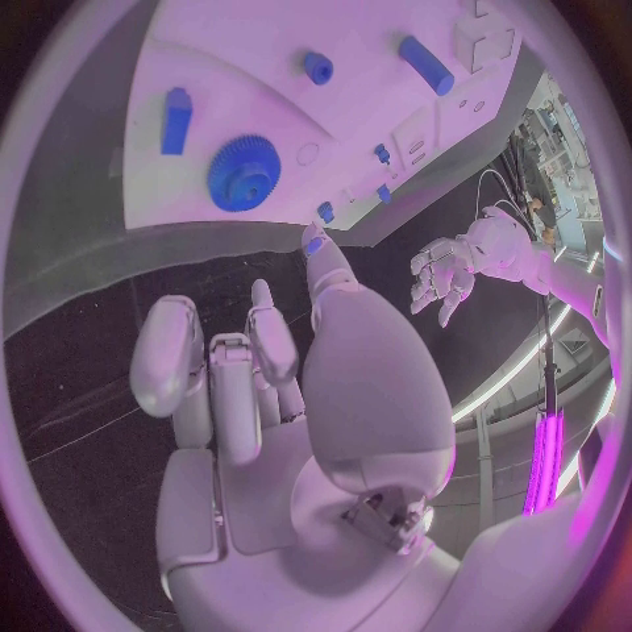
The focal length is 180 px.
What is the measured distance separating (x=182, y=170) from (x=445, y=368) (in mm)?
1404

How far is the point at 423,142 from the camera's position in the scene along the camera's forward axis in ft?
0.58

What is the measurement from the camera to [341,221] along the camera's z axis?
34.4cm

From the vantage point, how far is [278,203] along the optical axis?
0.630 ft

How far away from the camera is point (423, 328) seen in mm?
1021

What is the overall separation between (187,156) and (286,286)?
2.838 feet

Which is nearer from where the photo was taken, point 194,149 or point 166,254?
point 194,149

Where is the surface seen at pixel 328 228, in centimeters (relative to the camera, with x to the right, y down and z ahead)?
(3.6, -14.2, 34.4)

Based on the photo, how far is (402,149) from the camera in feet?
0.59

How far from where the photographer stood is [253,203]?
13.4cm

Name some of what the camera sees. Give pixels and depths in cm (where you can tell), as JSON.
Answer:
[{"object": "gear", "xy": [242, 173], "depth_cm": 10.5}, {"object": "board", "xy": [252, 45]}]

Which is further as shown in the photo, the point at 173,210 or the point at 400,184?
the point at 400,184

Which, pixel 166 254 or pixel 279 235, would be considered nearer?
pixel 166 254

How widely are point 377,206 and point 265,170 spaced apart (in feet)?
1.05

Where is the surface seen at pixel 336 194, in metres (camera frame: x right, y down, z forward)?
(0.037, -0.142, 0.236)

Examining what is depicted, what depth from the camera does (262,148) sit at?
10.5cm

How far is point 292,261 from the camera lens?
96.8cm

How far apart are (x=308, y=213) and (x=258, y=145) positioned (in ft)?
0.50
